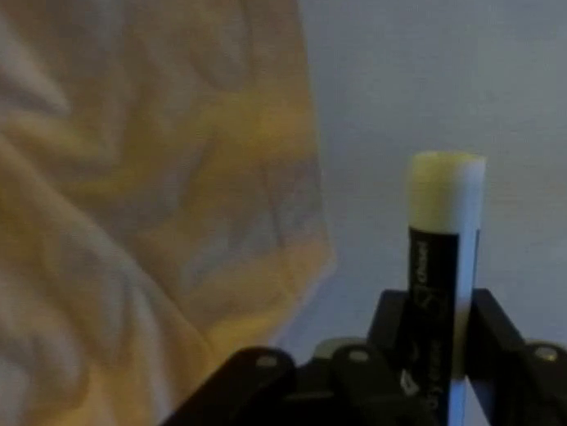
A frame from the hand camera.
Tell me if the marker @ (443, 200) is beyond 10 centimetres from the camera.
Yes
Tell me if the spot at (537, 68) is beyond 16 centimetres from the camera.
Yes
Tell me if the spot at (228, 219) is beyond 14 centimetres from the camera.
Yes
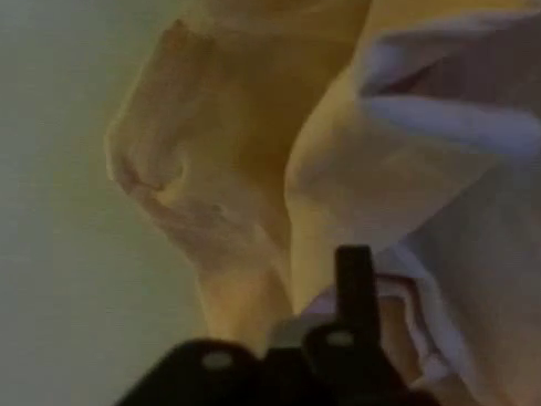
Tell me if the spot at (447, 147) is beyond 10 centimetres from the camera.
Yes
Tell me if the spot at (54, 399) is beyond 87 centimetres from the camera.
No
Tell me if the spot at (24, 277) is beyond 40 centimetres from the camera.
No
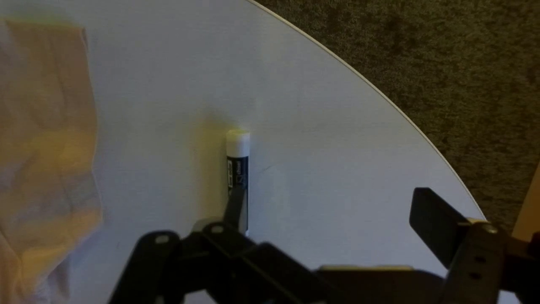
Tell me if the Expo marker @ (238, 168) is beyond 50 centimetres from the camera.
No
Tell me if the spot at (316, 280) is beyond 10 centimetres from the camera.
No
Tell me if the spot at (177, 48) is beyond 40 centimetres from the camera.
No
